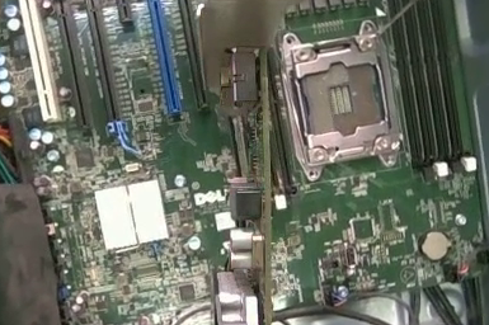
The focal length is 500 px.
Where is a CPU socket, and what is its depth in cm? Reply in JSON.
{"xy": [337, 81], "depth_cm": 34.7}
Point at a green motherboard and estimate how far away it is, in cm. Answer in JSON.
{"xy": [351, 227], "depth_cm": 35.8}
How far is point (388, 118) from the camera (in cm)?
35.1
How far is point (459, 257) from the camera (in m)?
0.364
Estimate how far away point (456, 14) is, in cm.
35.0
